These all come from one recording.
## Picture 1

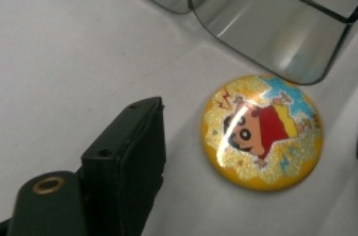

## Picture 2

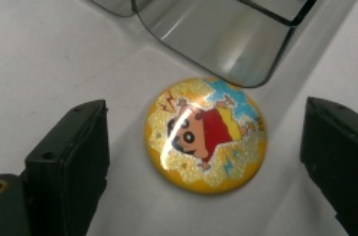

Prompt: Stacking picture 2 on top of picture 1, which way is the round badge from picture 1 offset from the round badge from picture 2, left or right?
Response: Right.

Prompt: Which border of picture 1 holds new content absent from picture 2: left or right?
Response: Left.

